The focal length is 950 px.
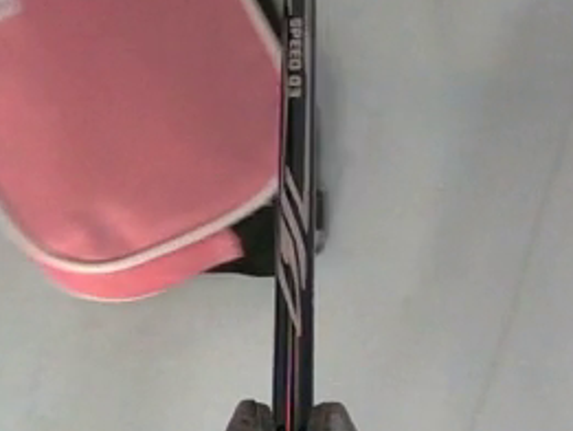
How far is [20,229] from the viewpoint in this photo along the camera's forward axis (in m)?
0.261

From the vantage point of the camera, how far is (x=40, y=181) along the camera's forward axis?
26.7cm

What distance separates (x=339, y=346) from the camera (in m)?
0.282

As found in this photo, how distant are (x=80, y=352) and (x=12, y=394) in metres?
0.023

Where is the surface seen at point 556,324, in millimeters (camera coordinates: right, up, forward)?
(83, -33, 286)

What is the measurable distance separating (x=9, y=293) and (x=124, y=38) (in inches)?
3.30

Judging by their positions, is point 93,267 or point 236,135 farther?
point 236,135

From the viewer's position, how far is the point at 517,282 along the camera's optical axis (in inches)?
11.47

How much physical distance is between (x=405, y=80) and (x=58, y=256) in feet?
0.432

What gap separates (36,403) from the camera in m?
0.274

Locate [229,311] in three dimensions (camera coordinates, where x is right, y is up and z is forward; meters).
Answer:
(-0.017, -0.029, 0.286)

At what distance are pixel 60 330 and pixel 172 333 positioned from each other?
0.034 metres

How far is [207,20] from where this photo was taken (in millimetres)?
293

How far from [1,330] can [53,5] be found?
0.098 meters

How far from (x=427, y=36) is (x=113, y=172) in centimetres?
12.3

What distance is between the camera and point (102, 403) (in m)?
0.274

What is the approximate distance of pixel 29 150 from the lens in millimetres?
271

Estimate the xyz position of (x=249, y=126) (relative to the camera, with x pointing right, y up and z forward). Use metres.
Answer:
(-0.011, 0.025, 0.277)

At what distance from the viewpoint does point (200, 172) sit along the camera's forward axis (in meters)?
0.270

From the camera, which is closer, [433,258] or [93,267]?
[93,267]
